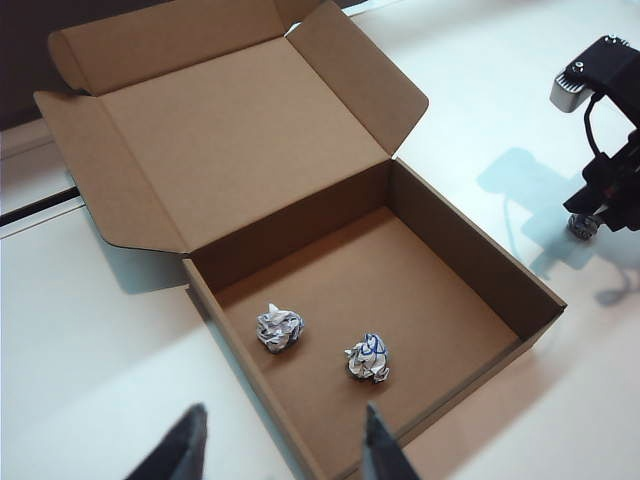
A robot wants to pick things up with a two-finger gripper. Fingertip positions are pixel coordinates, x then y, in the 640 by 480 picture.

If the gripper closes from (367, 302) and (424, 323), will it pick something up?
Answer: No

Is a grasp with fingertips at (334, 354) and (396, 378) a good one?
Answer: Yes

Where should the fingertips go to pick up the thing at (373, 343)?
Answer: [[329, 353], [402, 377]]

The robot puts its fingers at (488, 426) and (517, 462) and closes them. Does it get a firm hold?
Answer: No

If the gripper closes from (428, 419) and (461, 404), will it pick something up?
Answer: No

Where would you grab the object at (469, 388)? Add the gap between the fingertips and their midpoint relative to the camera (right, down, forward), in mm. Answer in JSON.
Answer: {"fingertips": [[431, 395], [457, 428]], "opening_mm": 26, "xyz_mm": [79, 117, 312]}

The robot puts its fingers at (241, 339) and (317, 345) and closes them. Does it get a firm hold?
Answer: No

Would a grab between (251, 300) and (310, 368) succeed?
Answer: Yes

